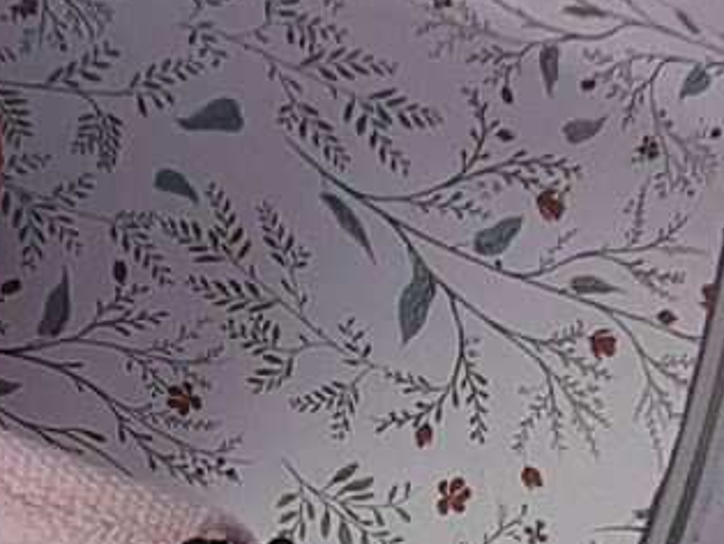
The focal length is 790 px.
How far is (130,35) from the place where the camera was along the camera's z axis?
367mm

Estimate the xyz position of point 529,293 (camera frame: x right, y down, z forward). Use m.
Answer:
(0.081, 0.012, 0.378)

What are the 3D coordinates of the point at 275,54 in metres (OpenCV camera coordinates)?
(-0.042, -0.109, 0.381)

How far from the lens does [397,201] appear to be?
1.230ft

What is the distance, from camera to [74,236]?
1.110 ft

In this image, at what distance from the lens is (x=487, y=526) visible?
34.7cm

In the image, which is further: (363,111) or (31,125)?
(363,111)

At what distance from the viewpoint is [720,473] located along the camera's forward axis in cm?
39.5

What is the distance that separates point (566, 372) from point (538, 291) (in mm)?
41

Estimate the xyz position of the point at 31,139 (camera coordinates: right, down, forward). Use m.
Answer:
(-0.156, -0.061, 0.344)

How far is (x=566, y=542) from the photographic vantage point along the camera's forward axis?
352 millimetres

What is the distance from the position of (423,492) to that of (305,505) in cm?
5.3

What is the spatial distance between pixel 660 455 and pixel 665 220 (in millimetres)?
123

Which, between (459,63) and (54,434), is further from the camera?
(459,63)

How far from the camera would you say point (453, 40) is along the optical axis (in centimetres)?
40.4

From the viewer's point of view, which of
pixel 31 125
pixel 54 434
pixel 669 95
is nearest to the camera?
pixel 54 434

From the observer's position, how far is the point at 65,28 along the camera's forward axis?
361 mm

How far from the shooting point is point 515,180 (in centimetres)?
39.1

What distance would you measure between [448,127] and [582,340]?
125 millimetres

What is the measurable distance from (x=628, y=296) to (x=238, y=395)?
0.200 m

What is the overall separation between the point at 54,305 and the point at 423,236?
173 mm

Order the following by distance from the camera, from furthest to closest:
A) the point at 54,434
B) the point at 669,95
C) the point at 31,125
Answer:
the point at 669,95
the point at 31,125
the point at 54,434

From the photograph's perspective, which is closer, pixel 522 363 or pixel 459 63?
pixel 522 363
